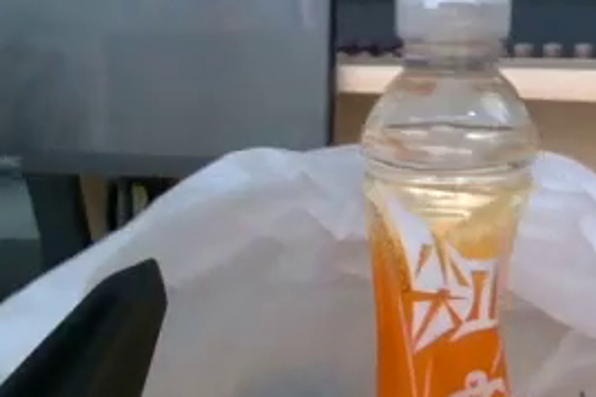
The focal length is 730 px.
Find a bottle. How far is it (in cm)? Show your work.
Position in the image: (448, 134)
Endpoints: (368, 233), (515, 233)
Span in the image = 515 − 368 = 147 px
Physical span ≈ 5.7 cm
Distance from the camera = focal length × physical span / span in the image = 730 × 5.7 / 147 = 28.3 cm
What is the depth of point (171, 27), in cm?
54.5
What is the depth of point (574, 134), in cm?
55.7
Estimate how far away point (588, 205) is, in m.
0.366
